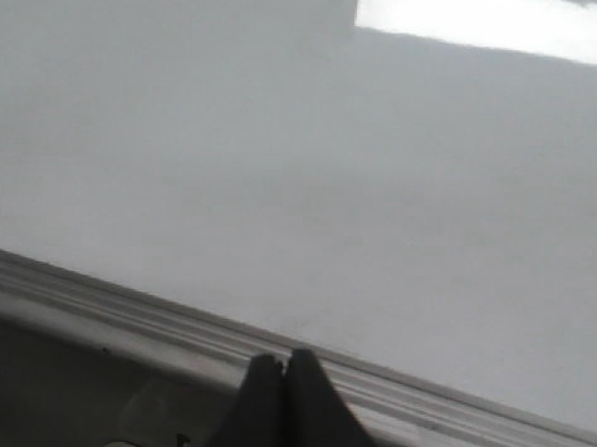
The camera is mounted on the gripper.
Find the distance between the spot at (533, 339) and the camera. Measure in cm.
The spot at (533, 339) sits about 17 cm away.
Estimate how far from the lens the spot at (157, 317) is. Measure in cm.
About 18 cm from the camera.
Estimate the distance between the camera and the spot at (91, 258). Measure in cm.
It's about 19 cm away.
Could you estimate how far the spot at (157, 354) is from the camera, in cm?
The spot at (157, 354) sits about 18 cm away.
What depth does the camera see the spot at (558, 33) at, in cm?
It's about 17 cm away.
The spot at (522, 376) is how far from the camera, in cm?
I'd say 17 cm.
